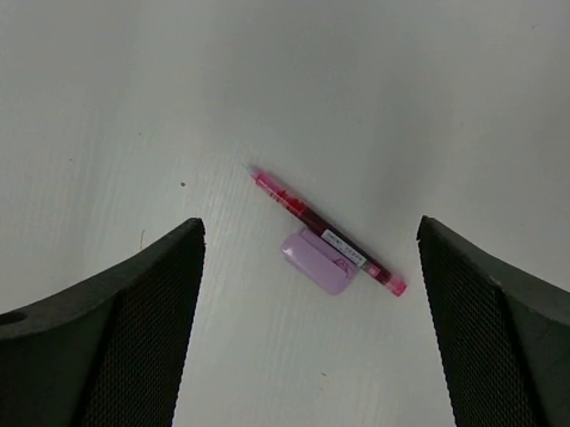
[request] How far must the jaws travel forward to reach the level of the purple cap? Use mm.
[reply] 54 millimeters
